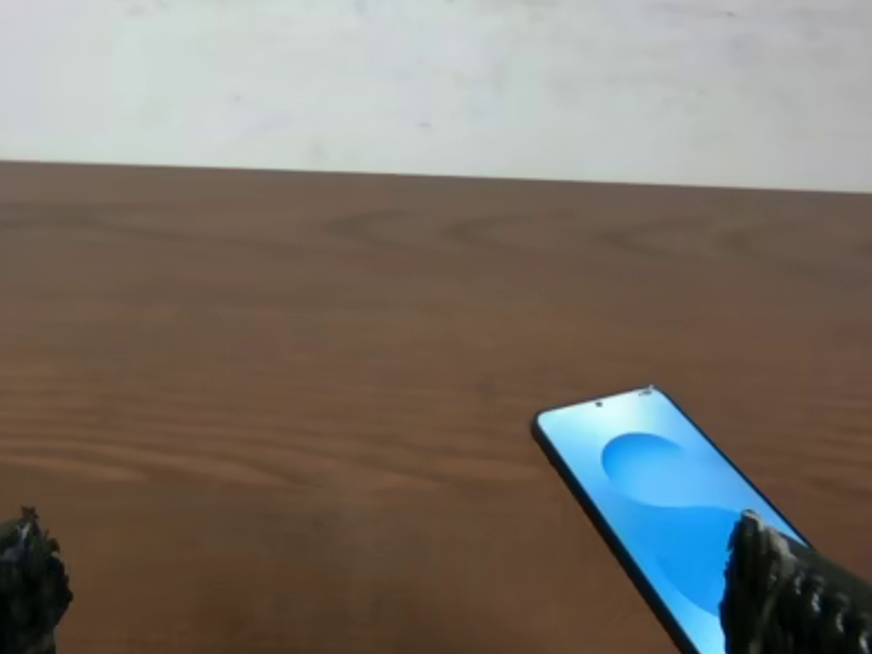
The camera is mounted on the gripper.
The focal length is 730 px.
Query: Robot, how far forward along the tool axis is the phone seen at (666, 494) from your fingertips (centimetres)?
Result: About 17.6 cm.
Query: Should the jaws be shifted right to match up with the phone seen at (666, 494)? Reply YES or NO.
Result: YES
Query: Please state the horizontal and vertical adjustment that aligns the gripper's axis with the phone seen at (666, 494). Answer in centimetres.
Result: 11.5 cm to the right; 13.6 cm down.
